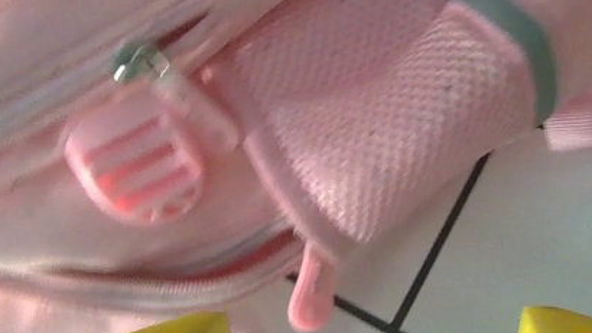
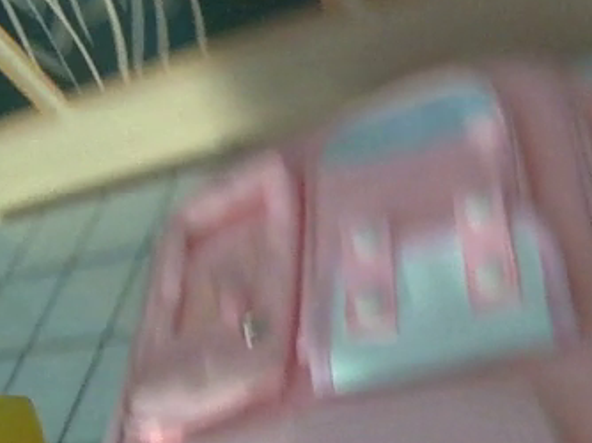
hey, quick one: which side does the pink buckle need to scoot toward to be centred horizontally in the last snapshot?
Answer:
Left.
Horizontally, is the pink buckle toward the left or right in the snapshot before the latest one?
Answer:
Left.
